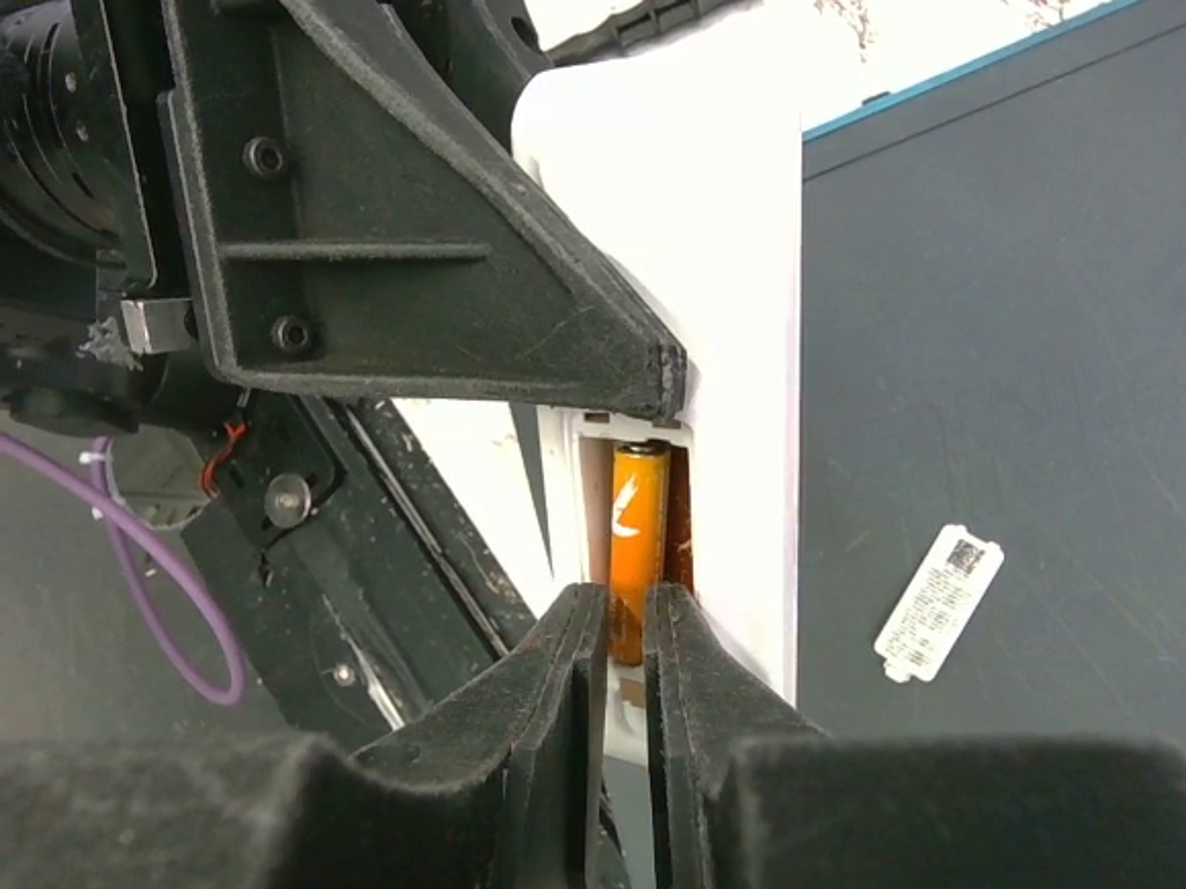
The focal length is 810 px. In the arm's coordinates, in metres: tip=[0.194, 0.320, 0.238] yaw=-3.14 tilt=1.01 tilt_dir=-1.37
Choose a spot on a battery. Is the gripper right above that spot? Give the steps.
Battery: pixel (639, 522)
Where the gripper would land: (626, 600)
Offset right in the picture ≈ 0.006 m
Offset up in the picture ≈ 0.014 m
Picture right, in the arm's axes = (cos(yaw), sin(yaw)) = (cos(-3.14), sin(-3.14)) = (-1.000, -0.002)
Picture up, in the arm's axes = (-sin(yaw), cos(yaw)) = (0.002, -1.000)
Move = offset right × picture right + offset up × picture up = 0.006 × (-1.000, -0.002) + 0.014 × (0.002, -1.000) = (-0.006, -0.014) m
Goal = tip + move = (0.194, 0.320) + (-0.006, -0.014) = (0.188, 0.306) m
Distance to move = √((-0.006)² + (-0.014)²) = 0.015 m
Lined up (within 0.02 m)? 0.015 < 0.02, so yes
